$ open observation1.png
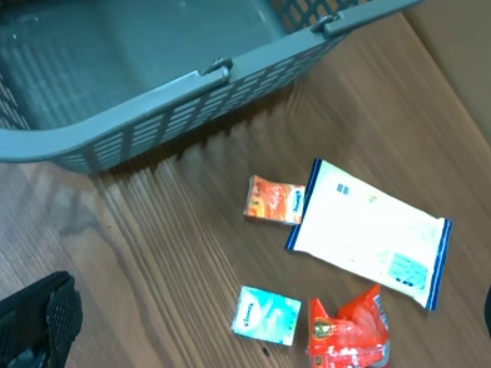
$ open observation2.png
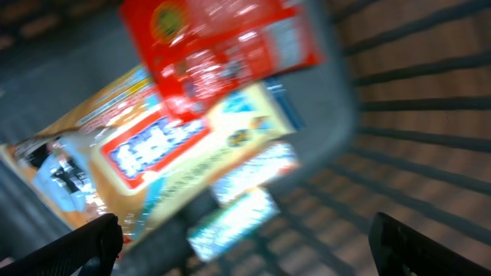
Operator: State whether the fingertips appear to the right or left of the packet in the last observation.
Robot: right
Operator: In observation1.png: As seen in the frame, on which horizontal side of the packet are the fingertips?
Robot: left
